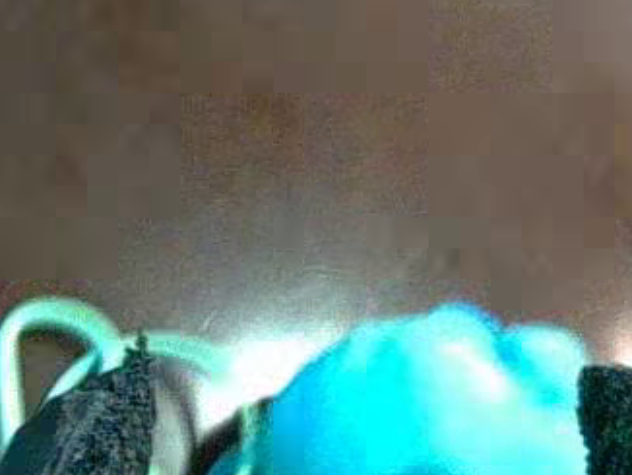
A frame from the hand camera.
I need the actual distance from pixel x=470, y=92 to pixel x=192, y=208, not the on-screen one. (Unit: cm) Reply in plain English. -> The real-world distance between pixel x=470, y=92 and pixel x=192, y=208 is approximately 9.3 centimetres.
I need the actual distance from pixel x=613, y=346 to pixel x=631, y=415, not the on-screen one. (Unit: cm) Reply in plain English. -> The real-world distance between pixel x=613, y=346 and pixel x=631, y=415 is approximately 10.5 centimetres.
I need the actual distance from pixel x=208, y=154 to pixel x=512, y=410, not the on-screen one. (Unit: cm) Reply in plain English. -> The real-world distance between pixel x=208, y=154 and pixel x=512, y=410 is approximately 8.8 centimetres.
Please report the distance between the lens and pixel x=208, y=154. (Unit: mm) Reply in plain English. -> Relative to the camera, pixel x=208, y=154 sits at a depth of 173 millimetres.
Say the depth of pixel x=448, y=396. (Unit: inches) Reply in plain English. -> Pixel x=448, y=396 is at a depth of 4.7 inches.
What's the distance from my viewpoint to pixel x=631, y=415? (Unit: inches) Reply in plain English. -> Seen from the camera, pixel x=631, y=415 lies at a depth of 3.7 inches.
